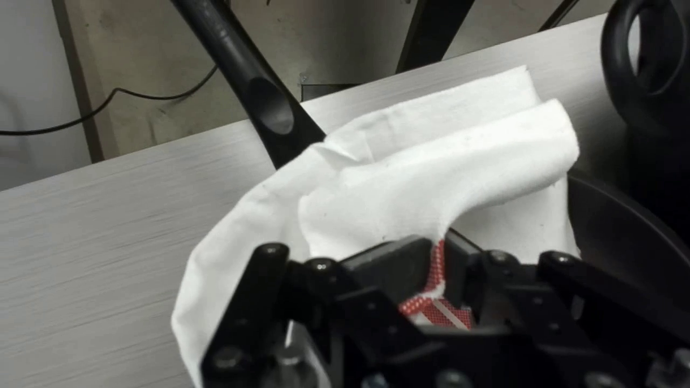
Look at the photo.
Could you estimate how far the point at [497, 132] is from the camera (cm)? 17.1
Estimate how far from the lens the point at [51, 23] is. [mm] 1090
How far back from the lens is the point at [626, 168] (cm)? 29.5
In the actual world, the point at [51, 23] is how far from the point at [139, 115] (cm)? 31.4
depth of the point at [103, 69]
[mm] 1219
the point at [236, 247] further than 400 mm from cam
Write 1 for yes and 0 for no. 0
